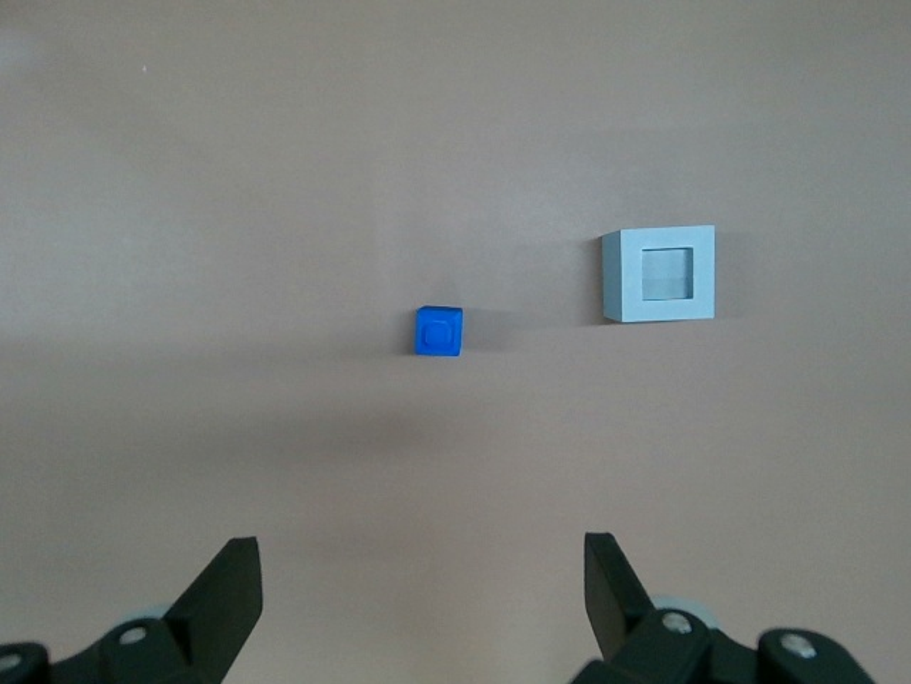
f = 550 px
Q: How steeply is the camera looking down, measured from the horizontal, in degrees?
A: 84°
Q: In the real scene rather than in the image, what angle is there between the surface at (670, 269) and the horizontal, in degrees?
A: 1°
